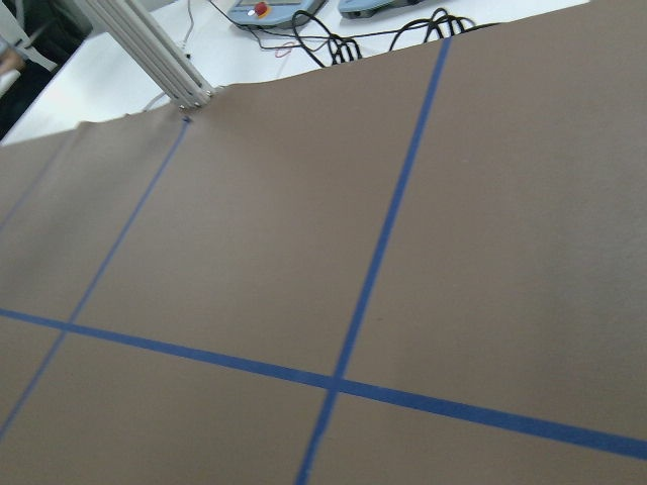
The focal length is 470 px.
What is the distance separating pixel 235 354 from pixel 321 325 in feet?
0.30

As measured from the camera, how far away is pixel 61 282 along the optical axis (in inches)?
25.41

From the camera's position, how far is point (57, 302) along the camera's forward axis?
622 millimetres

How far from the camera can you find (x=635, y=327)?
0.28m

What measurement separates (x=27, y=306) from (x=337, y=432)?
53.0cm

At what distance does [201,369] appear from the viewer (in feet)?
1.44

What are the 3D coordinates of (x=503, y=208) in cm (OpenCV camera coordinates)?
(14.4, -2.6, 37.4)

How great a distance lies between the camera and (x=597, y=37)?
1.374ft

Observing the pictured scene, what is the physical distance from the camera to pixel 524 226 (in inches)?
14.05

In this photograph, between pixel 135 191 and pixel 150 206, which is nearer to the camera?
pixel 150 206

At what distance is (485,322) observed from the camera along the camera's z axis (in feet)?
1.09

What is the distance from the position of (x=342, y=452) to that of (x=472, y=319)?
5.23 inches

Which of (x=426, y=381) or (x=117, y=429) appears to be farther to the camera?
(x=117, y=429)

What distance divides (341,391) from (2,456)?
409 mm

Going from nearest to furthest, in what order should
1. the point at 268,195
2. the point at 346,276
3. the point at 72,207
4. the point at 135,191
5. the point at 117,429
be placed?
the point at 346,276 < the point at 117,429 < the point at 268,195 < the point at 135,191 < the point at 72,207

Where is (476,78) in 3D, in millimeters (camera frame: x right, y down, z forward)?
(153, -163, 467)

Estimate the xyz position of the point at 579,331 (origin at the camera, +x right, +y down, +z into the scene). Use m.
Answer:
(0.165, 0.059, 0.299)

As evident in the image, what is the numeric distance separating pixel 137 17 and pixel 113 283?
0.35 metres

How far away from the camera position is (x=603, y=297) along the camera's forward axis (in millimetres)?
303

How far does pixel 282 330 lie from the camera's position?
0.42 m

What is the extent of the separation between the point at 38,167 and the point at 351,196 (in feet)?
2.51

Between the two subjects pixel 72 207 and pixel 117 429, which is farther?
pixel 72 207

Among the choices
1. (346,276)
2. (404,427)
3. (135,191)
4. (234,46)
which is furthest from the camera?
(234,46)
